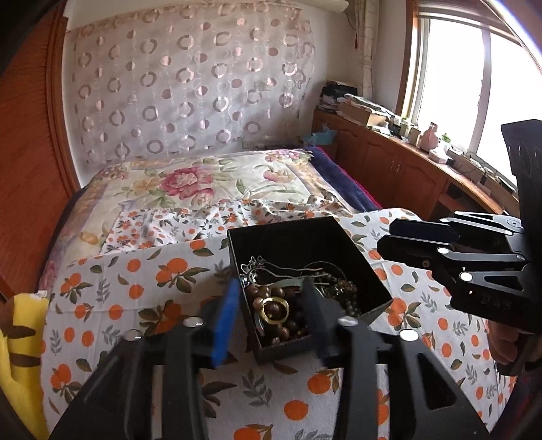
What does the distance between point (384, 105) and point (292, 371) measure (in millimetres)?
2160

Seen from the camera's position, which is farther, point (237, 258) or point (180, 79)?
point (180, 79)

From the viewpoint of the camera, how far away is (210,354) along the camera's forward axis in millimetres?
64

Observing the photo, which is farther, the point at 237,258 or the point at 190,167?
the point at 190,167

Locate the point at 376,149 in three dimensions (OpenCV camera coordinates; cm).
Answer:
(80.0, -61.4, 134.1)

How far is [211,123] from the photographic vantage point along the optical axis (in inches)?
65.38

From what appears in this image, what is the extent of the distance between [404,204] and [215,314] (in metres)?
1.509

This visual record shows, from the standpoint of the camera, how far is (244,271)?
225 mm

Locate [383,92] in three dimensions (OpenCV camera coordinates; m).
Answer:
(1.071, -1.316, 1.444)

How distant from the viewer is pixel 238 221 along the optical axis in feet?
2.386

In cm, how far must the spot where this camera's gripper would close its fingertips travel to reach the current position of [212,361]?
7.2

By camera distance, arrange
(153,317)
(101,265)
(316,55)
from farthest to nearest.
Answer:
(316,55), (101,265), (153,317)

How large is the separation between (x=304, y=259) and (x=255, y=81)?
74.01 inches

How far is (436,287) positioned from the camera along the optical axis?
9.24 inches

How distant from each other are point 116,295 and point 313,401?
24.0cm

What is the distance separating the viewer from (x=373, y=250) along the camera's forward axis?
28.7cm

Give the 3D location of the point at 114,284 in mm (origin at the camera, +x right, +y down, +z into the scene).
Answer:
(-197, 68, 202)

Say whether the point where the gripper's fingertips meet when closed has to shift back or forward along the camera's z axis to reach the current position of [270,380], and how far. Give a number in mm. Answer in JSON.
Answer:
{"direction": "forward", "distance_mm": 20}

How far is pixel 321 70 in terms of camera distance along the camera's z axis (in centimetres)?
159.4

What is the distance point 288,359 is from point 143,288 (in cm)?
17.9

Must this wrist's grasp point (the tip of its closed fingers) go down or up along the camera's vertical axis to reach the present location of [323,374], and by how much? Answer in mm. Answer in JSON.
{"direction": "down", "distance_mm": 99}

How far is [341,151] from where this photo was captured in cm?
170.7

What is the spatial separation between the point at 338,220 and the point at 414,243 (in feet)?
0.729

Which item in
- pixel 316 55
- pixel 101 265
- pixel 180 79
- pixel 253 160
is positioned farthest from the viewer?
pixel 316 55

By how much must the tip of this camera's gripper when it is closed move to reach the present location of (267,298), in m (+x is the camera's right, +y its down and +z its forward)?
(-0.003, 0.016, 0.020)

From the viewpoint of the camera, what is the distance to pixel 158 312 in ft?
0.614

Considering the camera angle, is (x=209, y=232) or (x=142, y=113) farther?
(x=142, y=113)
